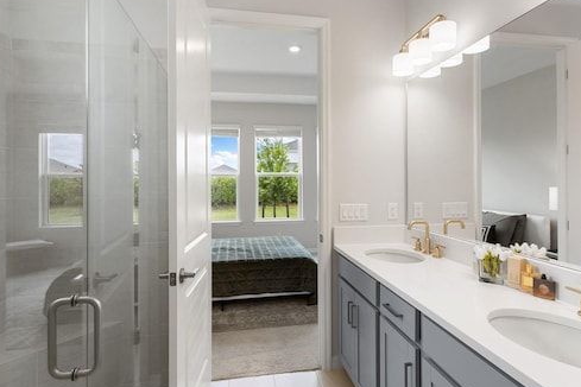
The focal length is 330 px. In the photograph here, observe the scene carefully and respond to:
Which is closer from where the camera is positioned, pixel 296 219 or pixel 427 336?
pixel 427 336

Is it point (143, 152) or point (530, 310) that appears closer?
point (530, 310)

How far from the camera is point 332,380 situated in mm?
2241

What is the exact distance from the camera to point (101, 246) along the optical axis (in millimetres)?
1601

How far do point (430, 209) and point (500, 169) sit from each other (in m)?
0.60

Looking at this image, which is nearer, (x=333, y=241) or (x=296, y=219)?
(x=333, y=241)

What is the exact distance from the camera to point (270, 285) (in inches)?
138

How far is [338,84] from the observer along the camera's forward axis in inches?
90.1

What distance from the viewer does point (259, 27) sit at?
2222 mm

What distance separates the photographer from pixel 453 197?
201 cm

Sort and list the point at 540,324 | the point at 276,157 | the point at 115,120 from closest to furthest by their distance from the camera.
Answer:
the point at 540,324 < the point at 115,120 < the point at 276,157

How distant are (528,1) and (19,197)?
2.35 meters

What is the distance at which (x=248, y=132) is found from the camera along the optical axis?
5629 mm

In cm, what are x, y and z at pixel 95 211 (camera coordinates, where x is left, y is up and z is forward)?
(91, -8, 156)

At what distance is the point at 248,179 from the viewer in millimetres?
5684

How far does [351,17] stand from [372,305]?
1.92 m

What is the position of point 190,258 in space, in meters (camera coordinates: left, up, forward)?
(0.46, -0.30, 1.55)

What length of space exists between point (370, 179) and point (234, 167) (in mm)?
3711

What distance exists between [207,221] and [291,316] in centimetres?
168

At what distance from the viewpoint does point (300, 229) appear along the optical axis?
582 centimetres

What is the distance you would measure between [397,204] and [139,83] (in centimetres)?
185

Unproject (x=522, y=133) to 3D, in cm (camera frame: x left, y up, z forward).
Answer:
(-107, 28, 150)

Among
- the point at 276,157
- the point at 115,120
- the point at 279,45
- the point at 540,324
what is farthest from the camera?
the point at 276,157
